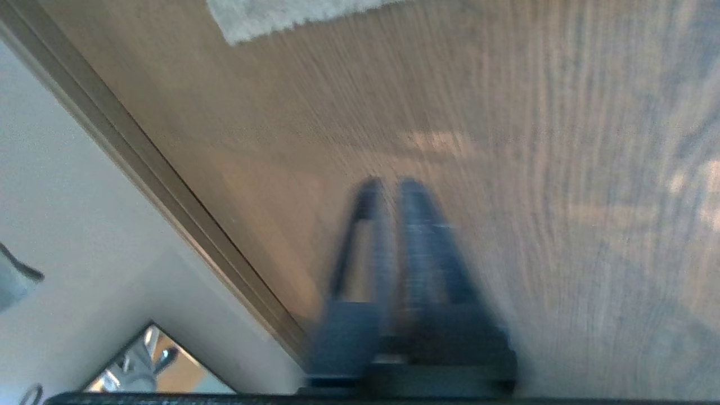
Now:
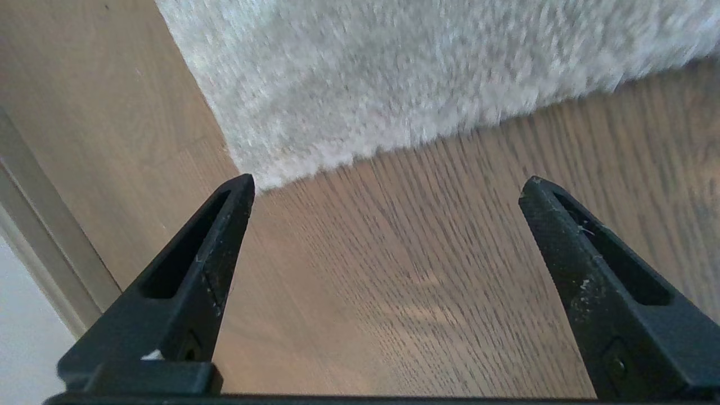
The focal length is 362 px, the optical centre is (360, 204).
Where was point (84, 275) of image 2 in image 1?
[101, 104]
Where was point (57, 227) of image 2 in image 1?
[69, 62]
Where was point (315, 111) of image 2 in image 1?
out of view
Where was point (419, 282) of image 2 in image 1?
[340, 111]
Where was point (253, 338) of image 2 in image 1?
[242, 155]
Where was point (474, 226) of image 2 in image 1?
[365, 76]
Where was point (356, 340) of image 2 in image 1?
[309, 153]
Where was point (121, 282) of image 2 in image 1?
[133, 112]
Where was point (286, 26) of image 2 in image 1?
out of view
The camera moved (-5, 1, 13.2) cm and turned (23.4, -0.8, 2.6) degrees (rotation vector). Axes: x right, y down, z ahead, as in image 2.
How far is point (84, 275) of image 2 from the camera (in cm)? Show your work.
Match in image 1: (101, 104)
Lens distortion: small
Corrected for the turn = (101, 104) rotated by (-23.4, 0.8, -2.6) degrees = (113, 266)
Parallax in x = 113 - 84 = 29 px
Pixels from centre = 113 - 360 = -247 px
Depth = (focal length * move right - pixels from centre * move ahead) / parallax = (362 * (-5) - (-247) * 13.2) / 29 = (-1810 - (-3260.4)) / 29 = 1450.4 / 29 = 50.0 cm
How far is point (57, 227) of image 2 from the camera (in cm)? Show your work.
Match in image 1: (69, 62)
Lens distortion: small
Corrected for the turn = (69, 62) rotated by (-23.4, 0.8, -2.6) degrees = (92, 229)
Parallax in x = 92 - 57 = 35 px
Pixels from centre = 92 - 360 = -268 px
Depth = (focal length * move right - pixels from centre * move ahead) / parallax = (362 * (-5) - (-268) * 13.2) / 35 = (-1810 - (-3537.6)) / 35 = 1727.6 / 35 = 49.4 cm
